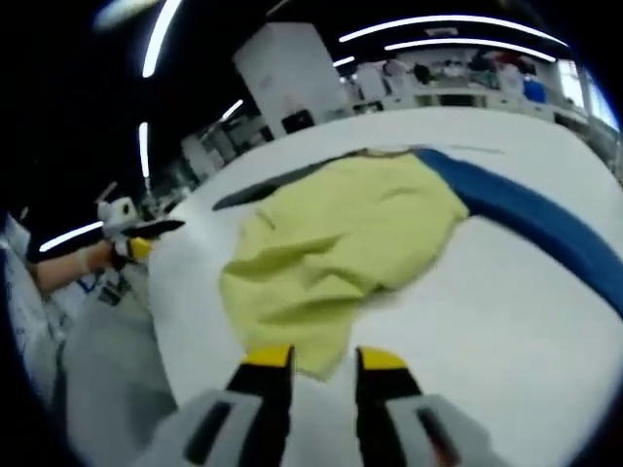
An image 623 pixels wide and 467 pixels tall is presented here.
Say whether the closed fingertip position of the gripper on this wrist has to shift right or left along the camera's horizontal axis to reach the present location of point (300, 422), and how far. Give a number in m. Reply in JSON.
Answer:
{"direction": "left", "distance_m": 0.026}

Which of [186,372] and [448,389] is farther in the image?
[186,372]

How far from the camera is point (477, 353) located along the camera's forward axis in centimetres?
9.3

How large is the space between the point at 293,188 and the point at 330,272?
25.9 centimetres

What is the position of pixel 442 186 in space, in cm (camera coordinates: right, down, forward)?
(15.1, -8.3, 21.5)

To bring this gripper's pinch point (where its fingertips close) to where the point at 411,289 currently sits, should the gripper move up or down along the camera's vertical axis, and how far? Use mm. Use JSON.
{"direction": "up", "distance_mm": 26}

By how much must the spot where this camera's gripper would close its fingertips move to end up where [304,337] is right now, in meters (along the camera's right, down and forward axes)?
(-0.025, 0.012, 0.026)

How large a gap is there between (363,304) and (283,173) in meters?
0.46

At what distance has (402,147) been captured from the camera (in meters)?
0.37

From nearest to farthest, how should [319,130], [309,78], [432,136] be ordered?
1. [432,136]
2. [319,130]
3. [309,78]

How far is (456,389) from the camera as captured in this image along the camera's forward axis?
0.277ft

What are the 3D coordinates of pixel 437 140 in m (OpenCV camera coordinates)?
(0.254, -0.246, 0.348)

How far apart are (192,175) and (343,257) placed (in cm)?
573.7

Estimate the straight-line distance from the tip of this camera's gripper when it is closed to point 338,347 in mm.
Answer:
17

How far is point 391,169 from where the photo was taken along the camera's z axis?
292 millimetres

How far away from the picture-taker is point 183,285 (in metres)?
0.31

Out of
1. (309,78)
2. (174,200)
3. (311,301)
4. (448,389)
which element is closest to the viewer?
(448,389)

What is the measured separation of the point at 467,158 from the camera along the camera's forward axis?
0.26 m

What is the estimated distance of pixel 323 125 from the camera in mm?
1067

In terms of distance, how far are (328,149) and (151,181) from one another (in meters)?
5.51

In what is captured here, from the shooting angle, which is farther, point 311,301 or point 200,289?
point 200,289

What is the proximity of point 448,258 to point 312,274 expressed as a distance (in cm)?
12.4

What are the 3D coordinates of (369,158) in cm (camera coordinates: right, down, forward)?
(9.2, -18.1, 35.6)

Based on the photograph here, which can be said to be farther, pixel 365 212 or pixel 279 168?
pixel 279 168

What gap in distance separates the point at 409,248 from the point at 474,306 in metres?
0.07

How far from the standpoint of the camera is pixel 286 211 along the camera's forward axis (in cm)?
29.9

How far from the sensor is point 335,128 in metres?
0.81
